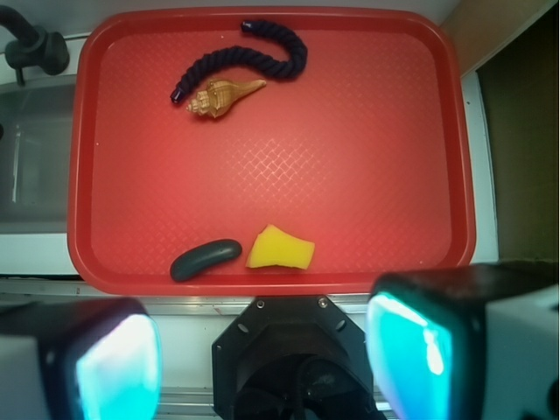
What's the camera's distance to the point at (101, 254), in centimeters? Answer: 31.1 cm
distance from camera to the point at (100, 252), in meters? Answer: 0.311 m
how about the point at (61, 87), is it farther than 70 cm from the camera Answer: no
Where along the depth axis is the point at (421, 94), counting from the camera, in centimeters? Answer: 33.4 cm
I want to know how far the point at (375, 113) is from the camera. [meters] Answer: 0.332 m
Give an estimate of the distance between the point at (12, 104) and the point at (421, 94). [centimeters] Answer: 50.8 cm
